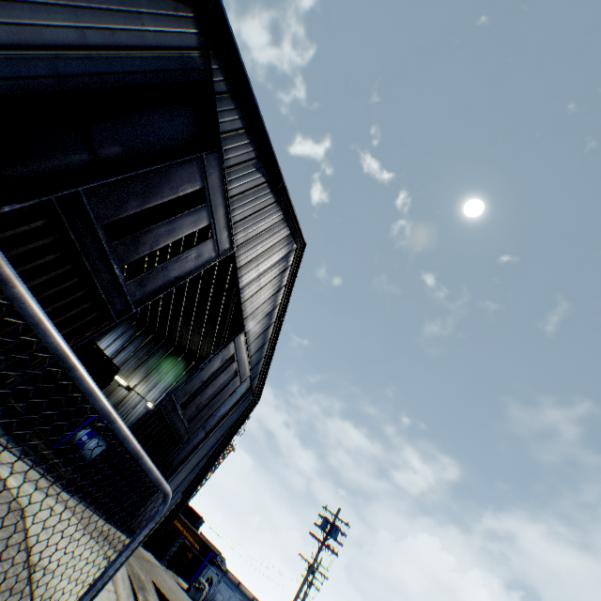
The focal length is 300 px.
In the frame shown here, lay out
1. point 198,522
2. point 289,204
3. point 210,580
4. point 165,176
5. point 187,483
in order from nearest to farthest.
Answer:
1. point 165,176
2. point 289,204
3. point 187,483
4. point 210,580
5. point 198,522

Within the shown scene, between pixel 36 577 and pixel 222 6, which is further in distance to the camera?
pixel 222 6

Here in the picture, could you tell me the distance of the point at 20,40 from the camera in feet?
21.3

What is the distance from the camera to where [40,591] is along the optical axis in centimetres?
561

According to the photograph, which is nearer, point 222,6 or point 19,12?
point 19,12

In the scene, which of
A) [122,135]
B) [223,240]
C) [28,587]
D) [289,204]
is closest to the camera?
[28,587]

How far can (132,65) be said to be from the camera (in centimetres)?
839

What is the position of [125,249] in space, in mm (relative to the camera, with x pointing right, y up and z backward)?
(-5883, 1719, -10094)

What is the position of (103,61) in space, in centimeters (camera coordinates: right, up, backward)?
(-512, 622, -782)

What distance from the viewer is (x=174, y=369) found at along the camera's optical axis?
26.6 meters

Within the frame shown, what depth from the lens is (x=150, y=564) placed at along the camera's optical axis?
49.0ft

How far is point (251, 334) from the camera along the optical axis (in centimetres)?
1970

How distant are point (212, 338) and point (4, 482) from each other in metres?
19.2

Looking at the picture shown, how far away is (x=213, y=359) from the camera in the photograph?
1688 cm

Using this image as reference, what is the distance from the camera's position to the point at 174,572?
27.3 meters

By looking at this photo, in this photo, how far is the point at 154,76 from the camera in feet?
29.4

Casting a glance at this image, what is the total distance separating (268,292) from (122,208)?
426 inches

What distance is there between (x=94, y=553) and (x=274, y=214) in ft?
49.7

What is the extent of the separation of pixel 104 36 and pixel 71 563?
1293 cm

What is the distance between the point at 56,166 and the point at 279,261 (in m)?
12.2

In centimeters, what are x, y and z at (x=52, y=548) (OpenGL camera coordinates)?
(-545, -545, -660)

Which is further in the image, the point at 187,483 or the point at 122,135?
the point at 187,483

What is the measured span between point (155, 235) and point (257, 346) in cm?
1195
